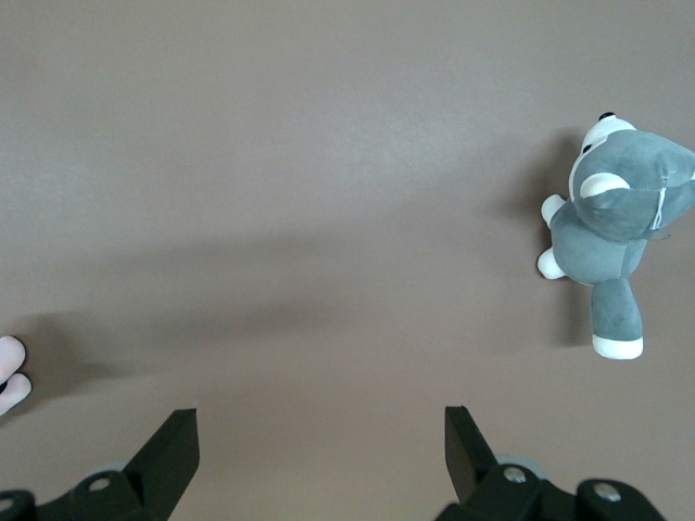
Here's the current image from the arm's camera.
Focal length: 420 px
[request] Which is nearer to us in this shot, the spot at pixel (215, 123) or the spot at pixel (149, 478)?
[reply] The spot at pixel (149, 478).
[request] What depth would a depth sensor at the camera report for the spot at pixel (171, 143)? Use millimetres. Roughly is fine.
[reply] 524 mm.
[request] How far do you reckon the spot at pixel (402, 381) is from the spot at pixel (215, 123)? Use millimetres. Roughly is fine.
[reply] 421 mm.
